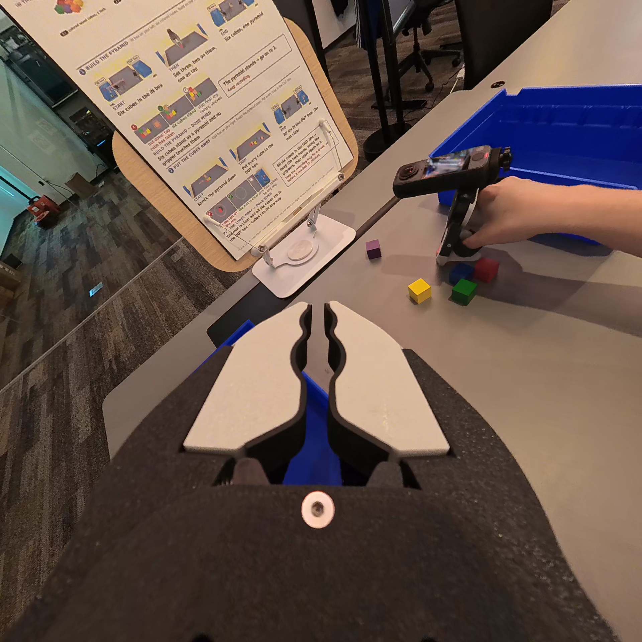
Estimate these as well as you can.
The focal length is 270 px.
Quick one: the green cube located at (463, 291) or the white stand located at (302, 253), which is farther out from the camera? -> white stand
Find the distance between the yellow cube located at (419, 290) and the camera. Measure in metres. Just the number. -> 0.427
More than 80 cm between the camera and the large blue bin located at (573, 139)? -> No
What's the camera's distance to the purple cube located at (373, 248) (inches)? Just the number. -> 20.2
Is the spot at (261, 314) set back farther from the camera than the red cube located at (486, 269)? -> Yes
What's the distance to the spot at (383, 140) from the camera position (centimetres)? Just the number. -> 205.0
